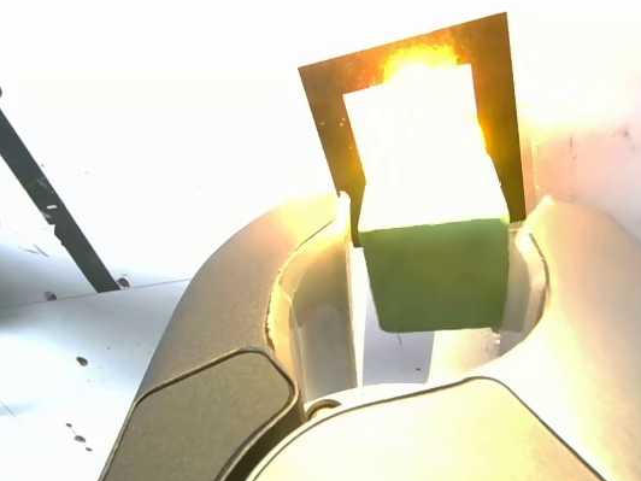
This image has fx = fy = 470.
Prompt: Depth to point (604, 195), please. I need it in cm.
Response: 23.5 centimeters

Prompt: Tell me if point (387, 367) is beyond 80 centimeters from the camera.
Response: no

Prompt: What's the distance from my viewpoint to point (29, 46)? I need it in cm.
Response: 24.8 centimeters

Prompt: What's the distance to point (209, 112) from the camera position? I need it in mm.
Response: 249 millimeters

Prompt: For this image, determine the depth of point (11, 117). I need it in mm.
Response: 272 millimeters

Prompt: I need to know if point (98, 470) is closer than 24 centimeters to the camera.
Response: no

